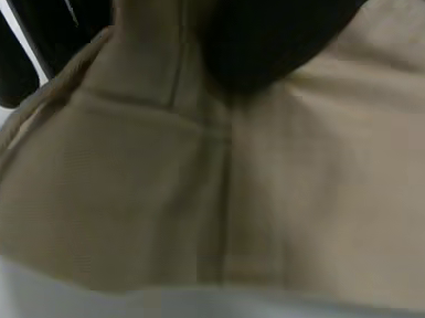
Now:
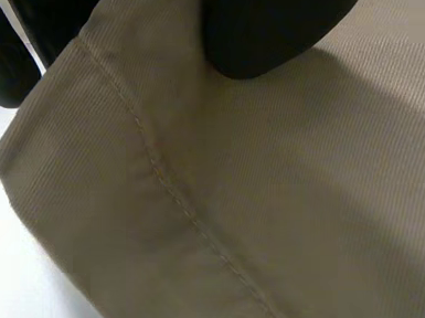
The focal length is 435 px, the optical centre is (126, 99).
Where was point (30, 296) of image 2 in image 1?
out of view
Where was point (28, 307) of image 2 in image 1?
out of view
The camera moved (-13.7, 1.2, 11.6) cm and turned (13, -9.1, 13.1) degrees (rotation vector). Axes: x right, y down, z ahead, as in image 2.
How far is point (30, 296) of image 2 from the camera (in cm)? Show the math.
In image 1: out of view, so can't triangulate
Depth ≈ 21.7 cm
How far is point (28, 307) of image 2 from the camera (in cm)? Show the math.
In image 1: out of view, so can't triangulate
Depth ≈ 21.2 cm
